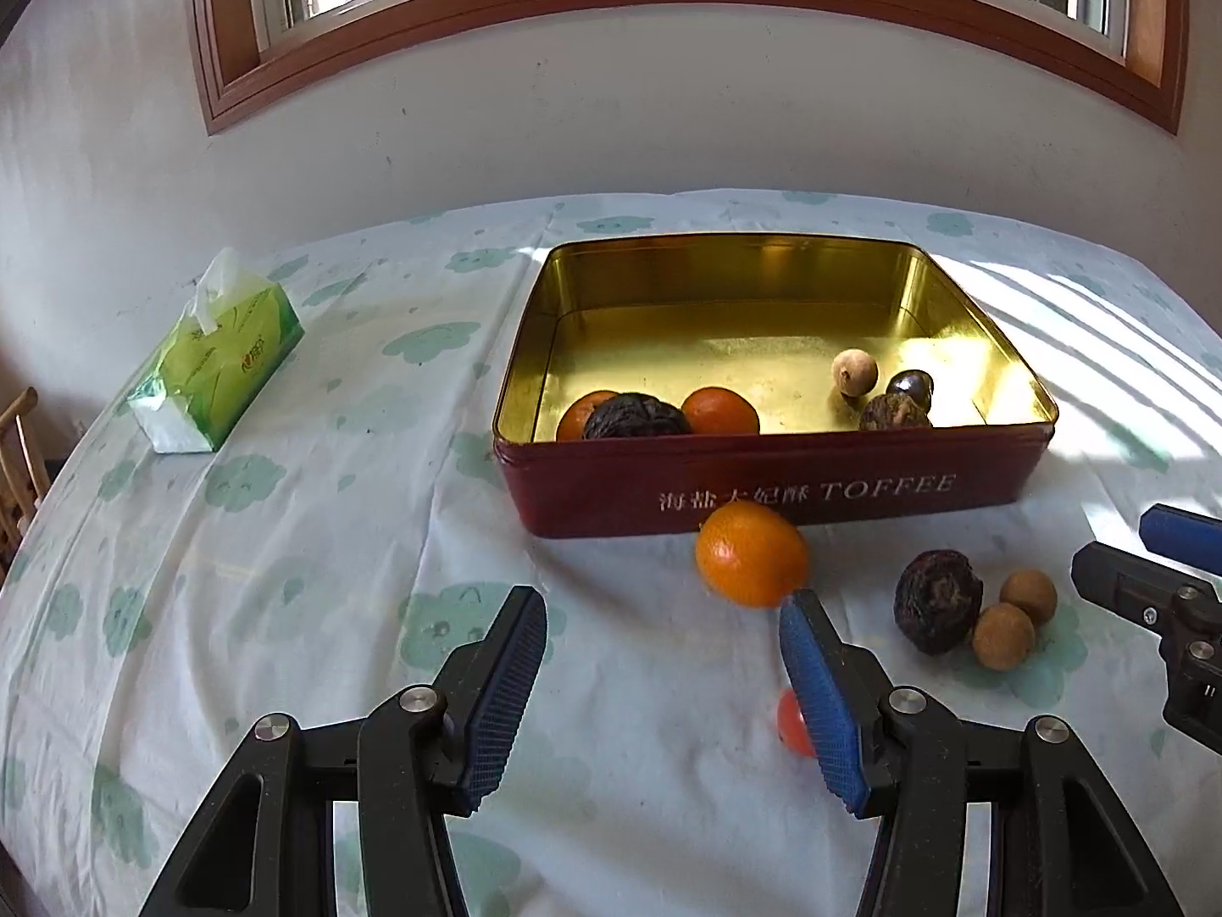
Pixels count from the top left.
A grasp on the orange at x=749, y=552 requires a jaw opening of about 4.0cm.
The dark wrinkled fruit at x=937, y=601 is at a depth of 15.7cm.
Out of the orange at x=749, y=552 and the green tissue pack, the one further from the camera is the green tissue pack.
